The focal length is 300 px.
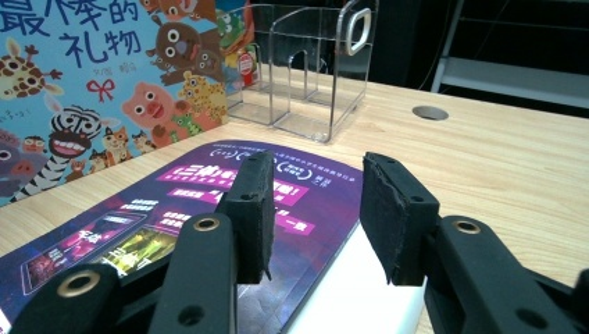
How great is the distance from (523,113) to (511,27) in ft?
4.828

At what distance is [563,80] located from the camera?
4.767 feet

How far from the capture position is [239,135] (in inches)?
14.81

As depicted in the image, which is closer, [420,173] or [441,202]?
[441,202]

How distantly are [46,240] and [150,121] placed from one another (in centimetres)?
16.7

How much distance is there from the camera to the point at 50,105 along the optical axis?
0.869 feet

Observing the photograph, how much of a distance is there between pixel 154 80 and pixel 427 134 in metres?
0.325

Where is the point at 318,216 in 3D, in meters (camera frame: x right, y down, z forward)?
(0.016, 0.031, 0.190)

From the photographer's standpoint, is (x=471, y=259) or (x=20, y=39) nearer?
(x=471, y=259)

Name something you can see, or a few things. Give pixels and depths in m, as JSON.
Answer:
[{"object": "white book", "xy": [346, 291], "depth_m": 0.156}]

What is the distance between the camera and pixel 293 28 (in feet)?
1.360

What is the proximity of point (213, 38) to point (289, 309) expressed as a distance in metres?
0.309

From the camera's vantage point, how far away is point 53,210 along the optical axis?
0.262 metres

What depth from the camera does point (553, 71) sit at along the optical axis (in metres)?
1.460

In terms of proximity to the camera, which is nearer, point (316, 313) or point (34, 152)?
point (316, 313)

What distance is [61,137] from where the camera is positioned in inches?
10.97

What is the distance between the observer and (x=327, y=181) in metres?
0.220

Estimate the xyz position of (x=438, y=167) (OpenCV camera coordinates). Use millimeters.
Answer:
(153, 1, 319)
